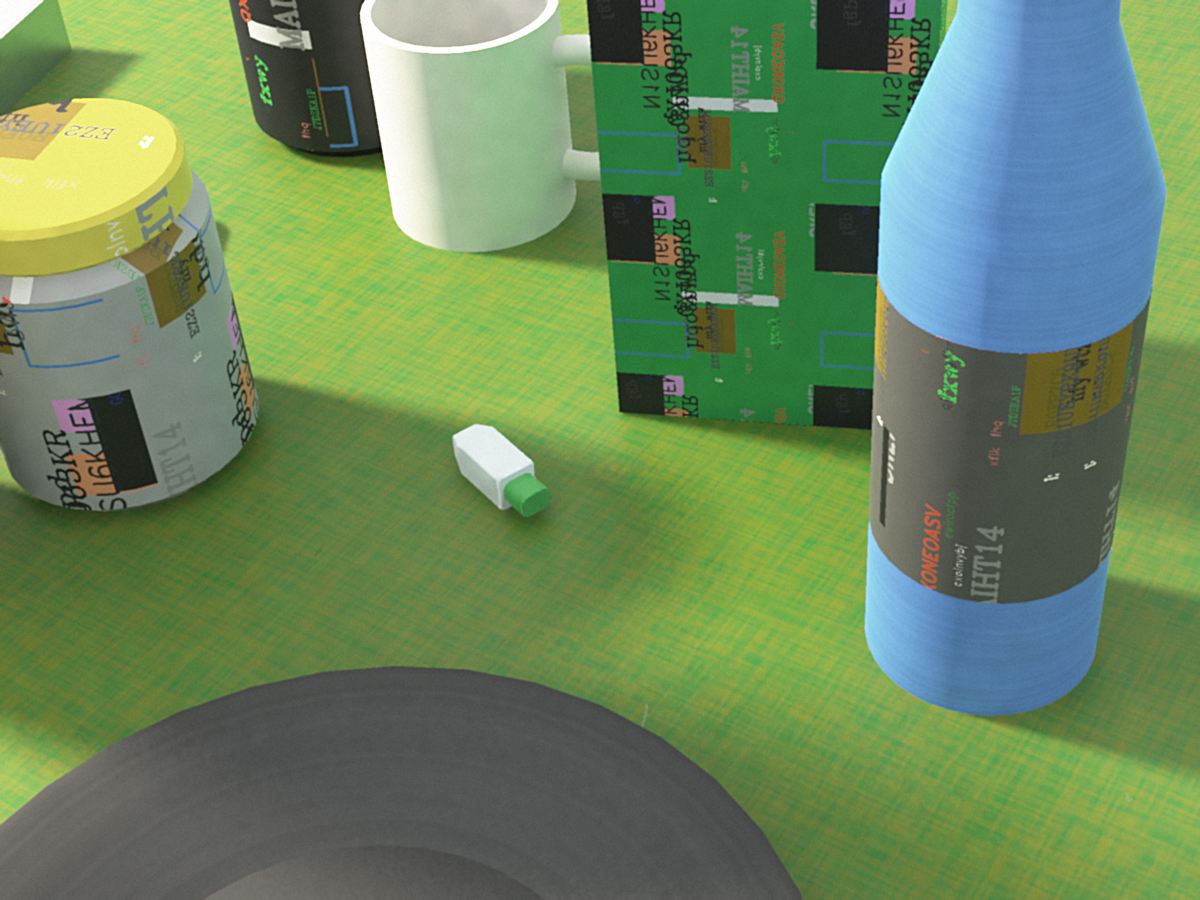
Input: At what distance from the camera does the jar @ [113, 311] appear?
Output: Looking through the camera, the jar @ [113, 311] is about 494 mm away.
Input: What is the direct line distance between the jar @ [113, 311] and the mug @ [476, 118]?
Output: The estimated distance from the mug @ [476, 118] to the jar @ [113, 311] is 158 mm.
Input: The plug @ [499, 470] and the point at [258, 768]: which is further from the camera?
Output: Given the plug @ [499, 470] and the point at [258, 768], the farther one from the lens is the plug @ [499, 470].
Input: What is the depth value of the mug @ [476, 118]?
Output: The range from the camera to the mug @ [476, 118] is 601 mm.
Input: how far away is the plug @ [499, 470] from the point at [229, 257]
Output: The plug @ [499, 470] lies at a distance from the point at [229, 257] of about 171 mm.
Input: depth check: the point at [229, 257] vs the point at [649, 618], which is farther
Output: Between the point at [649, 618] and the point at [229, 257], the one that lies farther from the camera is the point at [229, 257].
Input: What's the camera's distance to the point at [63, 238]?
Output: Looking through the camera, the point at [63, 238] is about 479 mm away.
